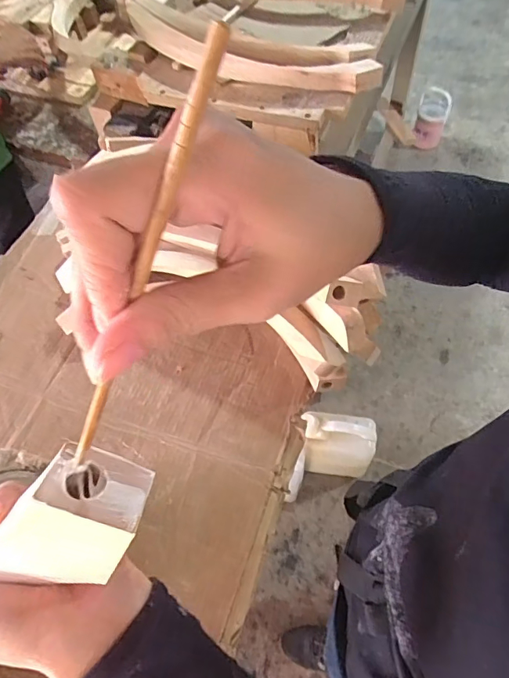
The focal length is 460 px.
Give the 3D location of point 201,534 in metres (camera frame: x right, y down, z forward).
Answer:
(-0.068, 0.256, 0.607)

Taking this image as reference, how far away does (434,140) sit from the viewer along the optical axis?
2.167 m

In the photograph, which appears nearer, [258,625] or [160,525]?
[160,525]

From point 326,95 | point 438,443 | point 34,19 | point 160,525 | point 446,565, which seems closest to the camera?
point 446,565

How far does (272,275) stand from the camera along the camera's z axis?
164 millimetres

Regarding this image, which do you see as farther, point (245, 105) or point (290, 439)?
point (245, 105)

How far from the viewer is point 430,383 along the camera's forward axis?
4.806 feet

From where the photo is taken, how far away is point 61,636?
0.217 meters

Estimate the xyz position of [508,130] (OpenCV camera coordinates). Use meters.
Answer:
(1.116, -0.916, 1.950)

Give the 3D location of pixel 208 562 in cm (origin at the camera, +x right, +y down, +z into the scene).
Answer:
(-5.7, 28.5, 59.1)

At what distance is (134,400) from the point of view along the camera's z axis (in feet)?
2.342

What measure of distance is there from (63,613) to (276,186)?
215 millimetres

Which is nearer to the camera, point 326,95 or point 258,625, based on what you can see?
point 326,95

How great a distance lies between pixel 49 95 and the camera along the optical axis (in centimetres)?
110.8

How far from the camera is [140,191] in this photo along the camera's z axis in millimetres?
128

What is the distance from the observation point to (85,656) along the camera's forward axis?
0.218 metres

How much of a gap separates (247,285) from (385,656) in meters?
0.383

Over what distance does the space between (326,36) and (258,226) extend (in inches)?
36.61

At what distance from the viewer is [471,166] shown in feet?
7.498

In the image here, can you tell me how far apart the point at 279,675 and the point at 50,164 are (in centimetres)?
135.2

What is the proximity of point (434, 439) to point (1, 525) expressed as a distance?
135.8 centimetres

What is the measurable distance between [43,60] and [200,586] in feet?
3.779

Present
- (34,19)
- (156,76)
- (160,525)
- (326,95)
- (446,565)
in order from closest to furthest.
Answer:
(446,565) → (160,525) → (326,95) → (156,76) → (34,19)
